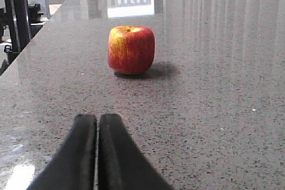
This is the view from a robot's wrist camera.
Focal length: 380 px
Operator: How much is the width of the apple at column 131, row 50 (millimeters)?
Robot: around 64 millimeters
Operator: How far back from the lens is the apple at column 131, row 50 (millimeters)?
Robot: around 504 millimeters
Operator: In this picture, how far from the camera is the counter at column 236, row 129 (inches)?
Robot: around 14.7 inches
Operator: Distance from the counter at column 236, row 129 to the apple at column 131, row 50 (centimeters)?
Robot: around 17.7 centimeters
